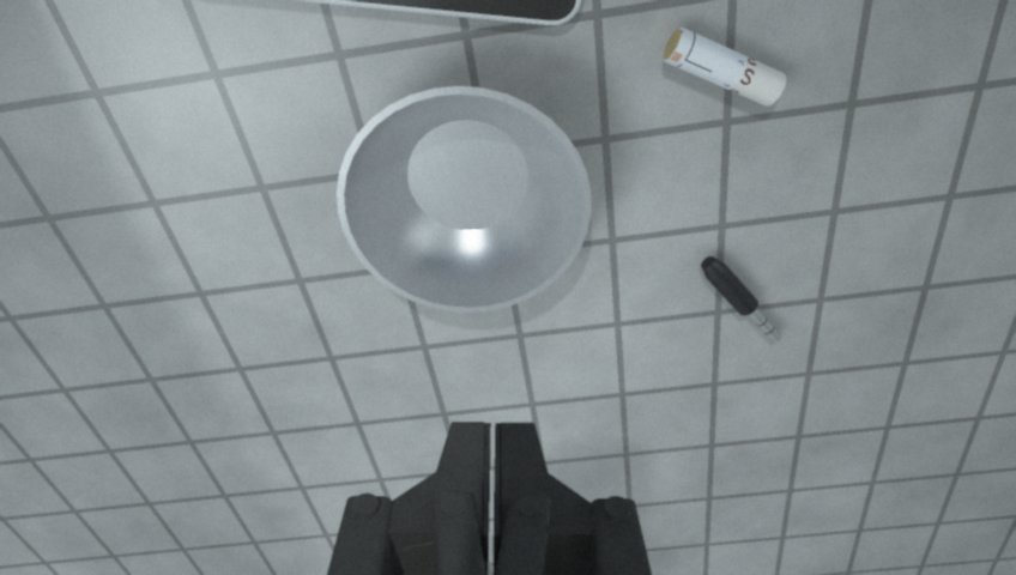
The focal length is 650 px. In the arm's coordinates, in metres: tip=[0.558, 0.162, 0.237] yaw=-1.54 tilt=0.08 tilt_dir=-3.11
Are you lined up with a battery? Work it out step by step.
Battery: at (724, 66)
Where the gripper would land: (497, 127)
Gap right in the image: about 0.090 m
Gap up in the image: about 0.031 m
Image right, in the arm's axes = (cos(yaw), sin(yaw)) = (cos(-1.54), sin(-1.54)) = (0.031, -1.000)
Image up, in the arm's axes = (-sin(yaw), cos(yaw)) = (1.000, 0.031)
Move = gap right * image right + gap up * image up = 0.090 * (0.031, -1.000) + 0.031 * (1.000, 0.031) = (0.034, -0.089) m
Goal = tip + move = (0.558, 0.162) + (0.034, -0.089) = (0.592, 0.073) m
Distance to move = sqrt(0.034^2 + (-0.089)^2) = 0.095 m
Lined up (within 0.02 m)? 0.095 >= 0.02, so no
